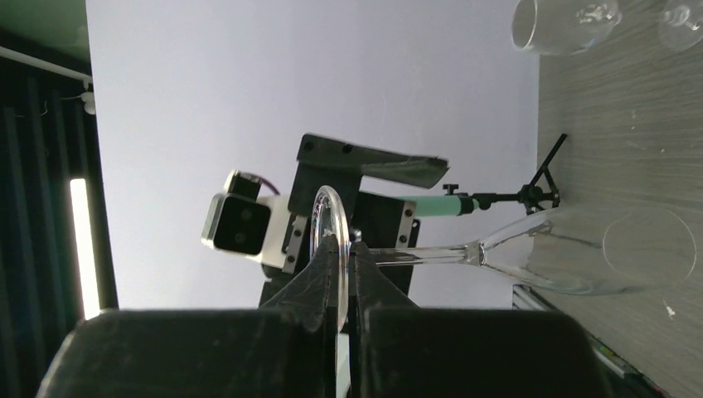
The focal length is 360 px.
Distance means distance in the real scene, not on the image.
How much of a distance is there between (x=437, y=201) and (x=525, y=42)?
0.249 metres

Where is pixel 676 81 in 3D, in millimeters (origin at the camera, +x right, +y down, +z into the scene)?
(363, -133, 398)

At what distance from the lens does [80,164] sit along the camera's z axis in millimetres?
2080

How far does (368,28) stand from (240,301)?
66.6 cm

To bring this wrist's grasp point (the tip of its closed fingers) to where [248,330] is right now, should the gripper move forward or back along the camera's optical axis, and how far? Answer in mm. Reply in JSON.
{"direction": "back", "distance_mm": 117}

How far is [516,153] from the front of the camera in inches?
31.31

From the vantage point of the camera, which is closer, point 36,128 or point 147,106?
point 147,106

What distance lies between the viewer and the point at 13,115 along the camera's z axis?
1715 mm

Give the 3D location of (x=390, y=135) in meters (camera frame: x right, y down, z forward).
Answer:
(0.080, -0.141, 0.784)

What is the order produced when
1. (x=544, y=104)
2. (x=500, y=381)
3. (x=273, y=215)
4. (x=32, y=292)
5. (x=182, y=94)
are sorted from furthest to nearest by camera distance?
(x=32, y=292) > (x=182, y=94) > (x=544, y=104) > (x=273, y=215) > (x=500, y=381)

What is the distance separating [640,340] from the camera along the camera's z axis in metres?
0.462

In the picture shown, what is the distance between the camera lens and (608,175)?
509mm

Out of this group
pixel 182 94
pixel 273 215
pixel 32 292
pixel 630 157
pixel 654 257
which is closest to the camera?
pixel 273 215

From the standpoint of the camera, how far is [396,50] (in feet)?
2.497

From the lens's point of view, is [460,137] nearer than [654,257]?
No

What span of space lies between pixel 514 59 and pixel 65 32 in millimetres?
1855

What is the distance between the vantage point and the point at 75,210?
2034 millimetres

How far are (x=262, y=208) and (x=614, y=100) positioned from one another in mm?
503

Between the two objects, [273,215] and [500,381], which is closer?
[500,381]

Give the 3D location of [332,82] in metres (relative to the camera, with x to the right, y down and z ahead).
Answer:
(-0.044, -0.251, 0.766)

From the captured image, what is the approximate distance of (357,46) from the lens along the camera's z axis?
2.487 ft

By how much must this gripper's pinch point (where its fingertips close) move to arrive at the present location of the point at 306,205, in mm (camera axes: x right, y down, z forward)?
(-32, -13, 121)

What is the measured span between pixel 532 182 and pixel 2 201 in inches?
86.80

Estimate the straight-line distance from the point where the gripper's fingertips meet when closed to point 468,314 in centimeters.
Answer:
11.7

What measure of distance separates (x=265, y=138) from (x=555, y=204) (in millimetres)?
585

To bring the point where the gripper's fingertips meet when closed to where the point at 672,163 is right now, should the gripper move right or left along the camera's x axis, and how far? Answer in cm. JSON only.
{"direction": "right", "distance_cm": 36.8}

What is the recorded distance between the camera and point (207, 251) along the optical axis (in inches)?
31.75
